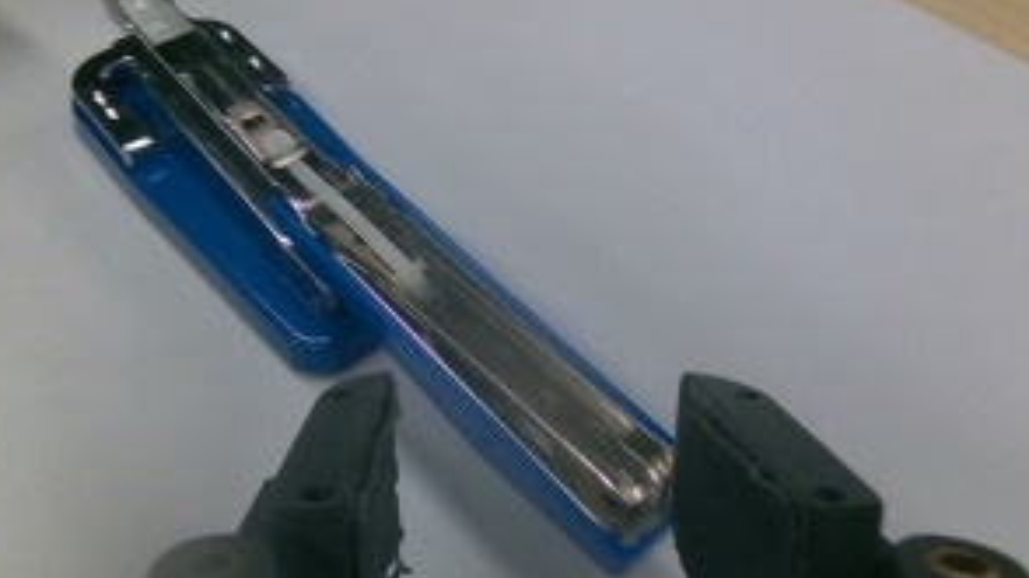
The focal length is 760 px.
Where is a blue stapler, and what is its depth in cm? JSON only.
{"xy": [348, 278], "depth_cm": 16.2}
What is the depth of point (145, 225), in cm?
21.0
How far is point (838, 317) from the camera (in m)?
0.20
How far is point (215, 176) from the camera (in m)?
0.20
